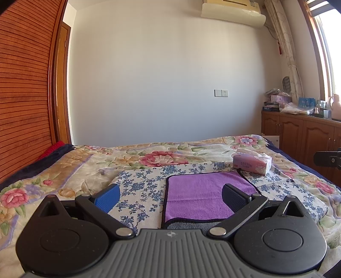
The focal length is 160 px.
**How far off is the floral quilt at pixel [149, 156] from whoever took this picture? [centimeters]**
91.2 centimeters

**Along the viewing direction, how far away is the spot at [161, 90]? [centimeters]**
171.3 centimeters

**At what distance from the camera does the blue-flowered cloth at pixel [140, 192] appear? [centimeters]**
48.3 centimeters

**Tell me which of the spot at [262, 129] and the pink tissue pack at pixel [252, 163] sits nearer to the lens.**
The pink tissue pack at pixel [252, 163]

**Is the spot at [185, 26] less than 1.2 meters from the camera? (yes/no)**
No

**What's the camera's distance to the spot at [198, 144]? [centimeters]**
105.8 centimeters

